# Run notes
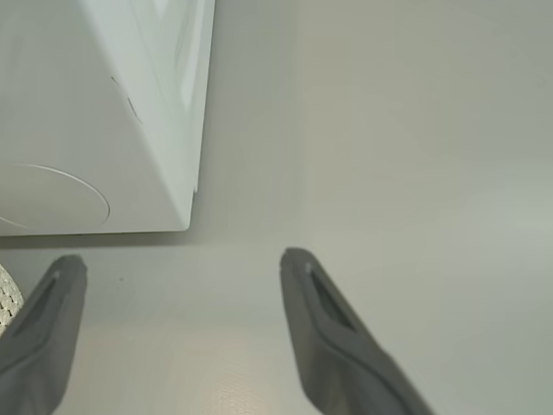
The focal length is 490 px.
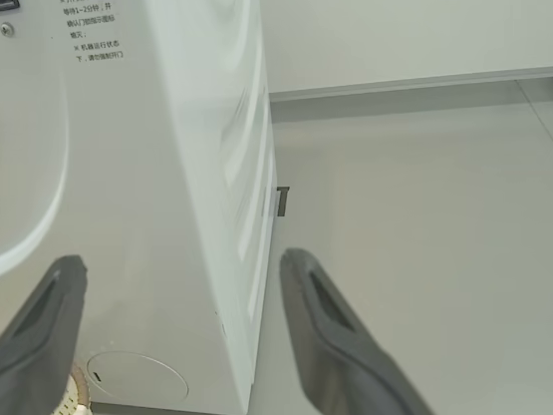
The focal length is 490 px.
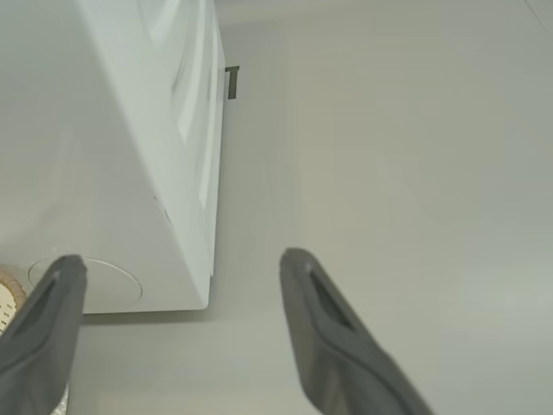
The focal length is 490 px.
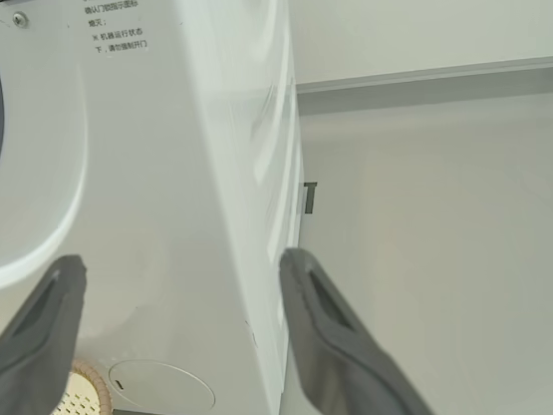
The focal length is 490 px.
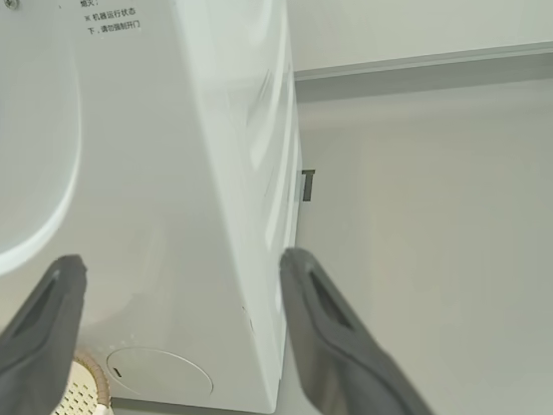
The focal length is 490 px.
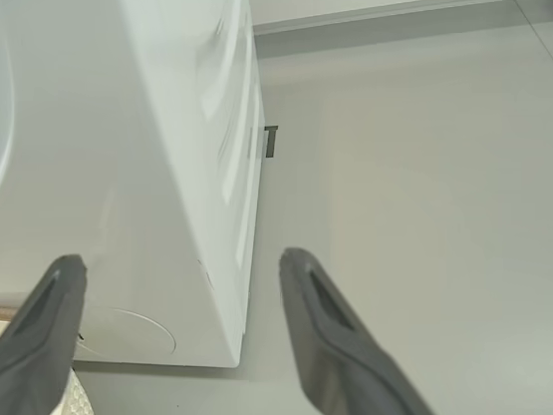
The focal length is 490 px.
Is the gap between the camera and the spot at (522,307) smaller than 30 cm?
No
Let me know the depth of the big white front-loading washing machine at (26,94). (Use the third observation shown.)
26.1 cm
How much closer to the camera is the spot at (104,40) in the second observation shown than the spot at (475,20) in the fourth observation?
53.4 cm
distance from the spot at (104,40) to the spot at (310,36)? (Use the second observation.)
60.6 cm
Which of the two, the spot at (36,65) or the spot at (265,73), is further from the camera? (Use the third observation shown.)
The spot at (265,73)
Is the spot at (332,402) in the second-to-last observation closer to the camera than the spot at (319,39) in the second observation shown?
Yes
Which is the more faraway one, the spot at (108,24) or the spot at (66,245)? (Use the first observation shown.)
The spot at (66,245)
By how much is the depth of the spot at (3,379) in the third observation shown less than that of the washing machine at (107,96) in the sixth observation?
18.9 cm
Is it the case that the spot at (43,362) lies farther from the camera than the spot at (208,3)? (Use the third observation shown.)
No
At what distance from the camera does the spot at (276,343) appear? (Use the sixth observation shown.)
52.9 cm
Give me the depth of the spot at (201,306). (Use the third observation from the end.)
37.0 cm
